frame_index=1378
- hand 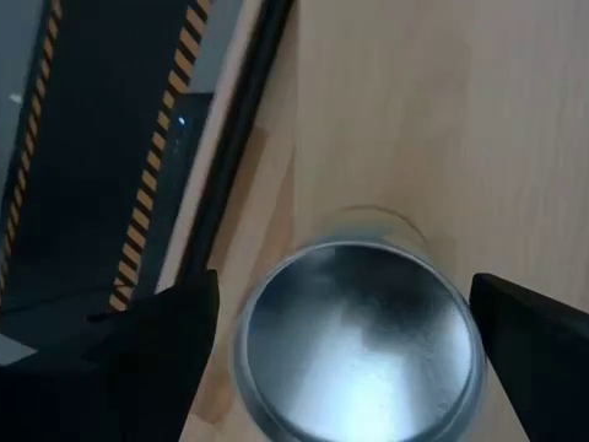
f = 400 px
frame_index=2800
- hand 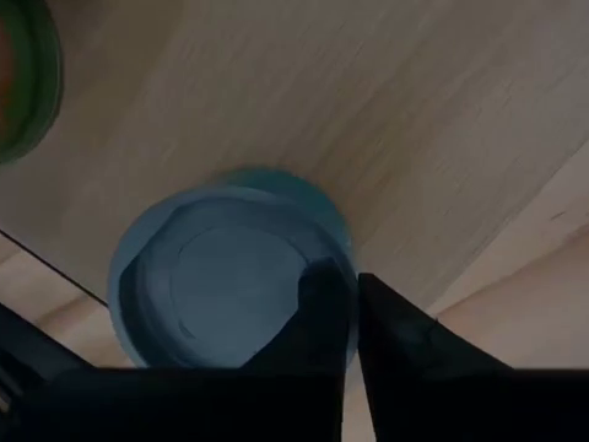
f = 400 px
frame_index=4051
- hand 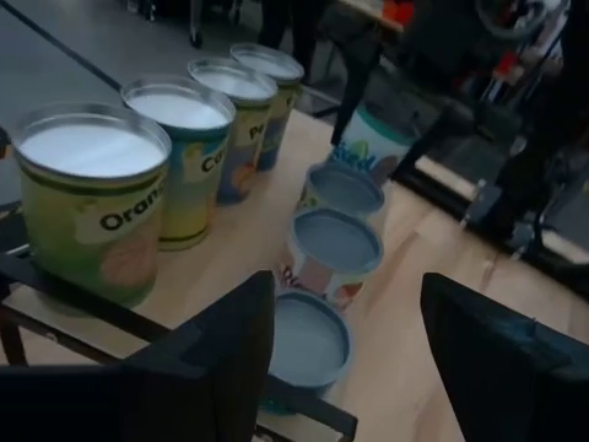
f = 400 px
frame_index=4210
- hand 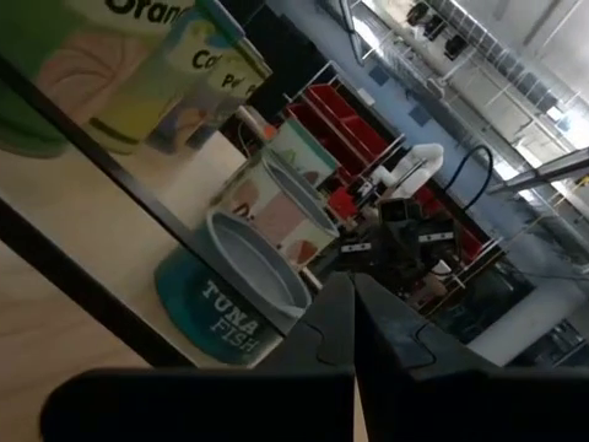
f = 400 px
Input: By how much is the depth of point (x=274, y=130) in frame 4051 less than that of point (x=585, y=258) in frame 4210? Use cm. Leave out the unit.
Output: 340.5
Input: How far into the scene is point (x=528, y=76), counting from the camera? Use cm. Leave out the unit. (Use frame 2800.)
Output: 11.0
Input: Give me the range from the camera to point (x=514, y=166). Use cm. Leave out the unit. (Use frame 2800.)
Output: 11.7
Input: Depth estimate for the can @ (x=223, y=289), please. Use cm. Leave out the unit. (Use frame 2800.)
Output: 11.9
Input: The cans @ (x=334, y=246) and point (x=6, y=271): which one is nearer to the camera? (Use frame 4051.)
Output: point (x=6, y=271)
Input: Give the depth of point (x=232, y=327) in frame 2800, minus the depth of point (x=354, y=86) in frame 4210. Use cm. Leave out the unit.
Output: -412.5
